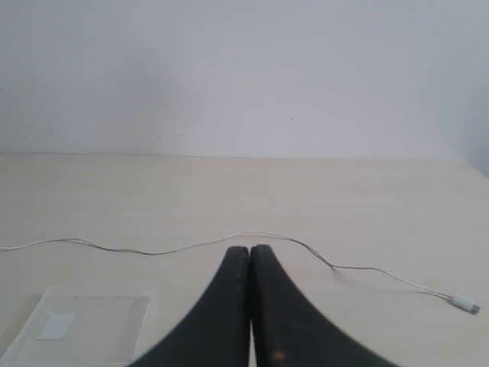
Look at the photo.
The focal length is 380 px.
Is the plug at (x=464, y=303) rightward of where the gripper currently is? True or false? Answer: true
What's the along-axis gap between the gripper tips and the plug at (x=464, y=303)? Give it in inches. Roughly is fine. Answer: 9 in
